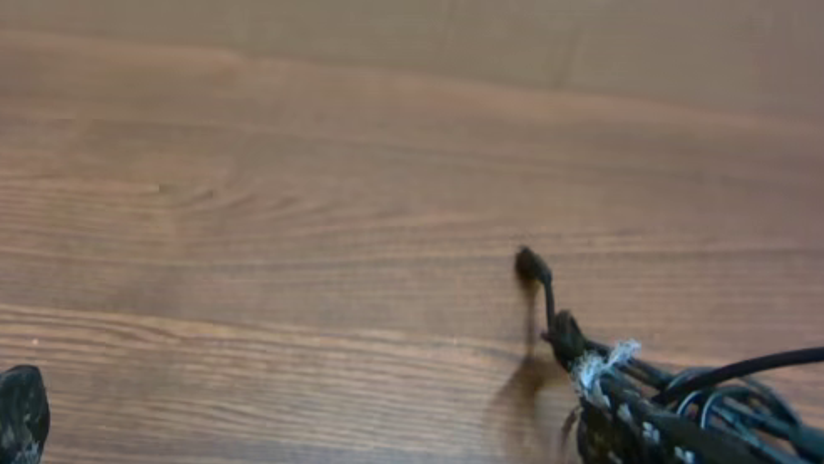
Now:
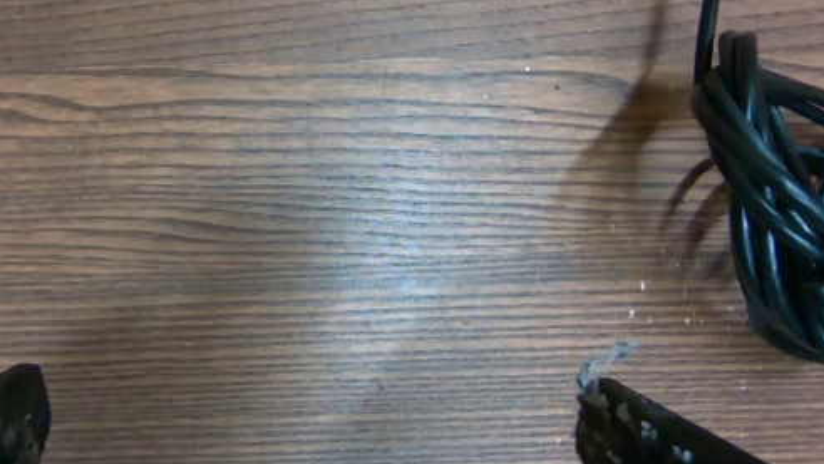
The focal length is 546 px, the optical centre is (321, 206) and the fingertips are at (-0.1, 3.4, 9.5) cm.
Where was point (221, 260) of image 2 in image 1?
[251, 437]
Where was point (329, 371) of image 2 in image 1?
out of view
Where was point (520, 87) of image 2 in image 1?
[451, 352]
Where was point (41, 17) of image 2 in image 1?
[159, 288]
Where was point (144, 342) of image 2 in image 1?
out of view
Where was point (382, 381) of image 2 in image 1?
out of view
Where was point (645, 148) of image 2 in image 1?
[537, 394]
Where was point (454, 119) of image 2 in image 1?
[410, 366]
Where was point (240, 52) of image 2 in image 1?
[277, 317]
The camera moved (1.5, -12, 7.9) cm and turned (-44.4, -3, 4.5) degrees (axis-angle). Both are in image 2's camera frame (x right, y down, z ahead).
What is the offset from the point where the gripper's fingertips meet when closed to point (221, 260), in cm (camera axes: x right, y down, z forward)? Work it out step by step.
Match in image 1: (251, 437)
Lens distortion: small
Corrected for the turn = (251, 437) rotated by (44.4, 3, -4.5) degrees = (283, -5)
Parallax in y = -5 - 260 = -265 px
Pixels from centre = -5 - 206 = -211 px
Depth = (focal length * move down - pixels from centre * move ahead) / parallax = (546 * (-12) - (-211) * 7.9) / (-265) = (-6552 - (-1666.9)) / (-265) = -4885.1 / (-265) = 18.4 cm
Right of the camera = (x - centre x) * depth / focal length = (221 - 321) * 18.4 / 546 = -3.4 cm
Down from the camera = (y - centre y) * depth / focal length = (260 - 206) * 18.4 / 546 = 1.8 cm
From the fingertips = (right, down, depth) - fingertips = (-3.4, 1.8, 18.4) - (-0.1, 3.4, 9.5) = (-3.3, -1.6, 8.9) cm
Between the fingers? no
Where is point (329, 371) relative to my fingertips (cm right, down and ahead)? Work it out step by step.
Match in image 1: out of view, so can't triangulate
Depth ~ 18.3 cm
Right of the camera = (x - centre x) * depth / focal length = (329 - 321) * 18.3 / 546 = 0.3 cm
Down from the camera = (y - centre y) * depth / focal length = (371 - 206) * 18.3 / 546 = 5.5 cm
From the fingertips = (right, down, depth) - fingertips = (0.3, 5.5, 18.3) - (-0.1, 3.4, 9.5) = (0.4, 2.1, 8.8) cm
Between the fingers? no
